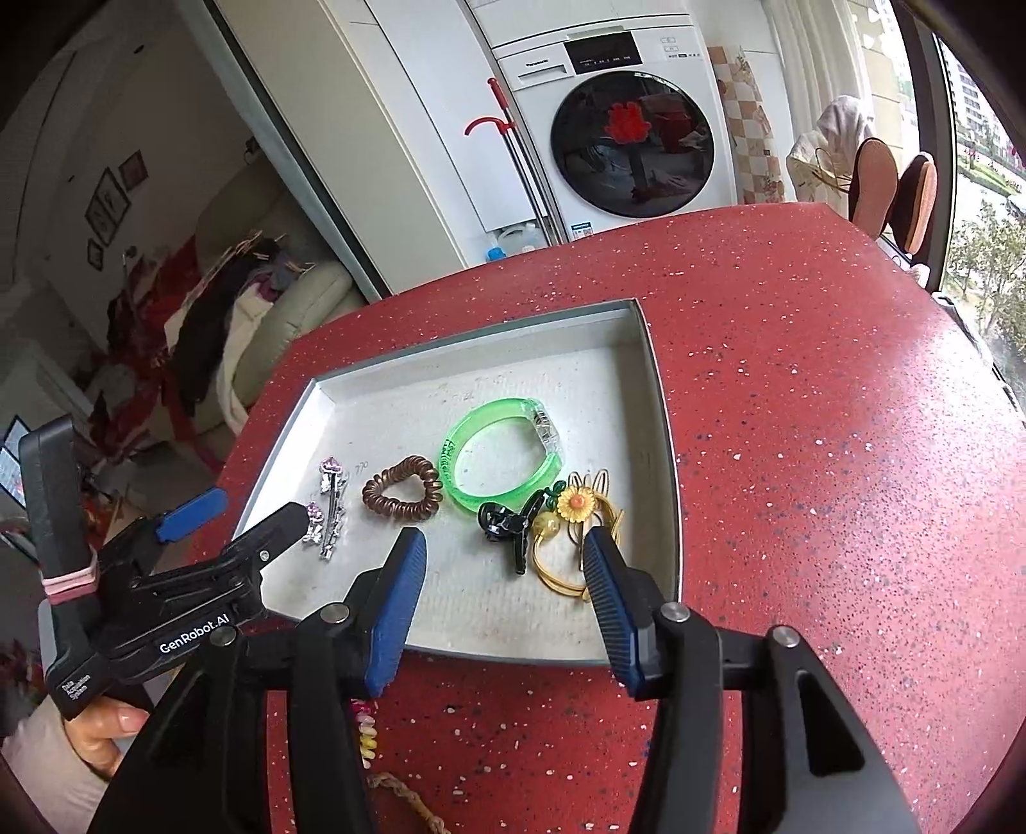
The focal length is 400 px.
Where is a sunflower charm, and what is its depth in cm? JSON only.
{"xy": [575, 502], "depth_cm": 18.6}
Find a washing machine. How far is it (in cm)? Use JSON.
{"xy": [607, 114], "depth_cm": 80.4}
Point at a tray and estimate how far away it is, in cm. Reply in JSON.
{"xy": [585, 360], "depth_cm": 26.3}
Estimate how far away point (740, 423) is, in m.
0.19
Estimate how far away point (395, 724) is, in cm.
15.7
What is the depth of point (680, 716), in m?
0.05
